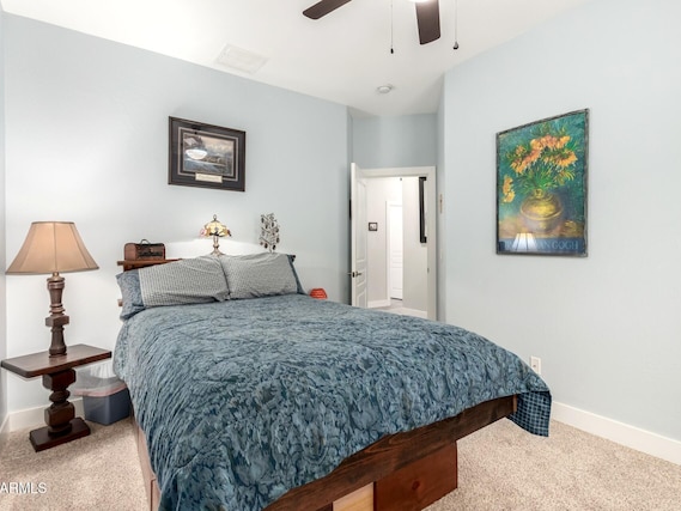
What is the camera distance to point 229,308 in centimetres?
237

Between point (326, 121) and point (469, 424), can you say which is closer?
point (469, 424)

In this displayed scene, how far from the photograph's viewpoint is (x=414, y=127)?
177 inches

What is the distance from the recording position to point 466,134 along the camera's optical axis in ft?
10.7

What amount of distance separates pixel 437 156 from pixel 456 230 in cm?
133

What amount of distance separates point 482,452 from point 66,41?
12.6ft

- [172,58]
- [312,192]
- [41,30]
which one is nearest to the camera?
[41,30]

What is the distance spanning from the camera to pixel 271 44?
116 inches

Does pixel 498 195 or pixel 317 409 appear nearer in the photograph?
pixel 317 409

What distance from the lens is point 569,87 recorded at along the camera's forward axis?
2.53m

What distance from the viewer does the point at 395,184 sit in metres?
7.37

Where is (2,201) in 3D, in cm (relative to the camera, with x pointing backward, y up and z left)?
(-242, 34, 214)

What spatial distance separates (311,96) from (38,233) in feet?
8.90

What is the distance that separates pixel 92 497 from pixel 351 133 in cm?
399

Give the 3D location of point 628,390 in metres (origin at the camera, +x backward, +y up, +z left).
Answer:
(-2.26, -0.82, -1.75)

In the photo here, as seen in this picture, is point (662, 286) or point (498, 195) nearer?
point (662, 286)

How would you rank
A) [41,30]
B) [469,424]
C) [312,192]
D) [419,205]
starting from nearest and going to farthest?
[469,424], [41,30], [312,192], [419,205]

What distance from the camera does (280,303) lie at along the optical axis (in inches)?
101

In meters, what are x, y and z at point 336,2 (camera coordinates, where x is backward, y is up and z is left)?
(-1.99, 1.34, 0.02)

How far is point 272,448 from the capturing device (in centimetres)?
104

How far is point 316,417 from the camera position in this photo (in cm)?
114

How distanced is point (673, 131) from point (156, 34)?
11.2 ft

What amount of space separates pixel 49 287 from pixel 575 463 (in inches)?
128
